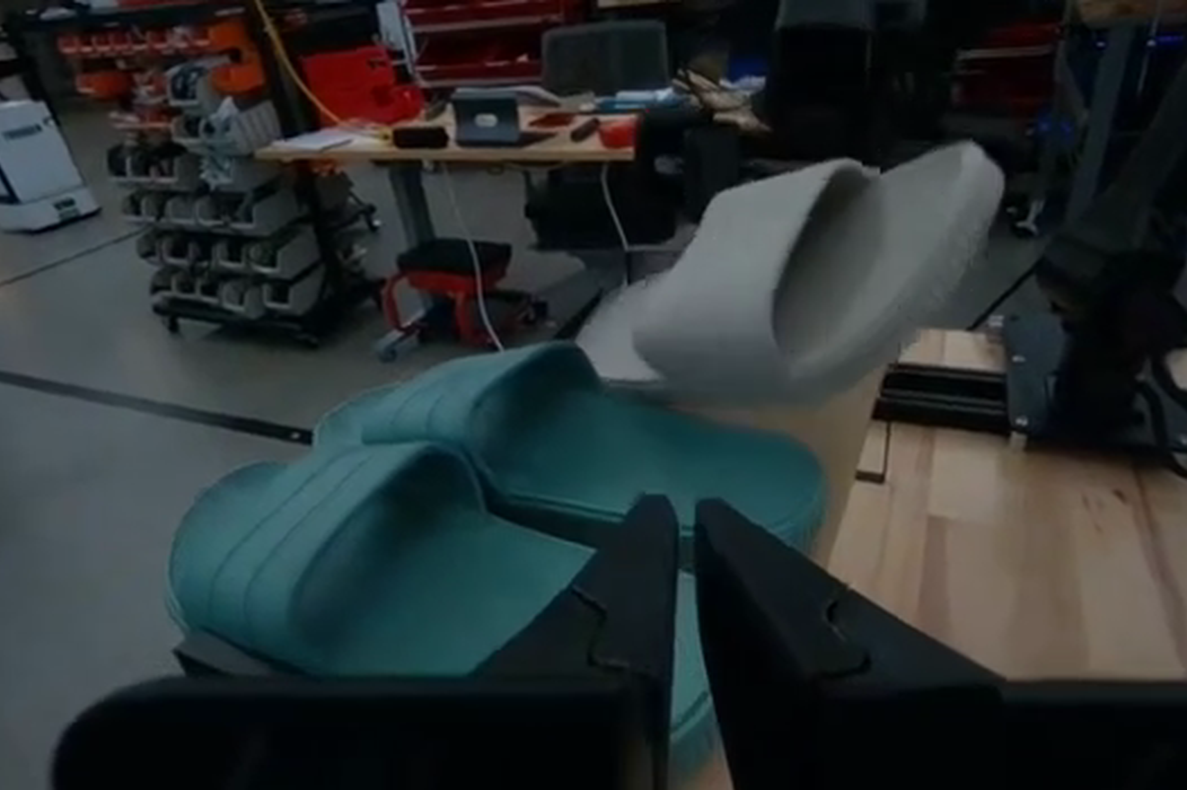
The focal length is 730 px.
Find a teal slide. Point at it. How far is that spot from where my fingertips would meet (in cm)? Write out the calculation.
Where the fingertips would meet: pixel (681, 541), depth ≈ 11.0 cm
Teal slide: pixel (576, 448), depth ≈ 35.1 cm
Forward = object depth - fingertip depth = 35.1 - 11.0 = 24.1 cm
Right of the fingertips ≈ -2.8 cm
Down from the fingertips ≈ -0.2 cm
Distance = √(forward² + right² + down²) = √(24.1² + (-2.8)² + (-0.2)²) = 24.3 cm
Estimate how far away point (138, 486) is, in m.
2.32
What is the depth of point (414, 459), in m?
0.29
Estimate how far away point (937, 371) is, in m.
0.67
